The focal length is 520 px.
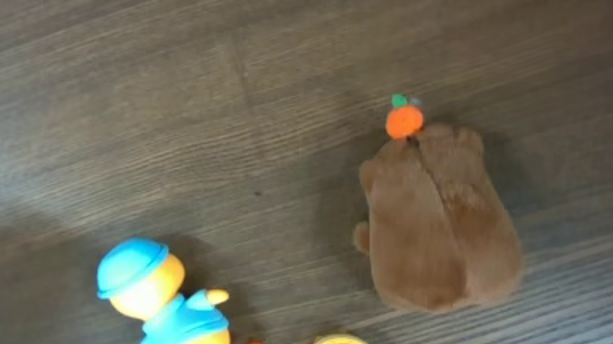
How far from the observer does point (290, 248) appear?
1.180 feet

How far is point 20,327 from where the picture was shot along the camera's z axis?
1.129 feet

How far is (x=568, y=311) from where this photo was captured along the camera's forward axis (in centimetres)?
36.0

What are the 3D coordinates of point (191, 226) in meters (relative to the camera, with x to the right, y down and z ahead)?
(-0.082, 0.038, 0.359)

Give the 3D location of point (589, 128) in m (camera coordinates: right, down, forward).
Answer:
(0.190, -0.028, 0.379)

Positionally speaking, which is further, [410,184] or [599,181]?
[599,181]

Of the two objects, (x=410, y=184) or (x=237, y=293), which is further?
(x=237, y=293)

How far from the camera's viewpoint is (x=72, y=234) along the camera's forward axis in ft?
1.17

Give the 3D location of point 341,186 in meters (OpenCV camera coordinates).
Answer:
(0.023, 0.011, 0.367)

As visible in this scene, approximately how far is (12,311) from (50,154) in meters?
0.12

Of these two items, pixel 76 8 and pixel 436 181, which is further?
pixel 76 8

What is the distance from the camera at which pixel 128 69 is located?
37.5 cm

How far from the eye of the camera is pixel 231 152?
0.37m

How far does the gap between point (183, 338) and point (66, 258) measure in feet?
0.38

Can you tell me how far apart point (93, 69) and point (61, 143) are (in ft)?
0.20

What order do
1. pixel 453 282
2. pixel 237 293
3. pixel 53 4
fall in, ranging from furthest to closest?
pixel 53 4 → pixel 237 293 → pixel 453 282

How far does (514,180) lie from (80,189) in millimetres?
304

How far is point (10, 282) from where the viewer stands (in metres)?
0.35

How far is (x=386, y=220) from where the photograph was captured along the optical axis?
0.30 metres

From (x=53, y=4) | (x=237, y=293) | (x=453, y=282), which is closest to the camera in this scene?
(x=453, y=282)

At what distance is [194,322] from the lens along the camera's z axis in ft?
1.02

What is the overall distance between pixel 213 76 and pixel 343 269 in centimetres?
16.6

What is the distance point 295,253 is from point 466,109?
0.507ft
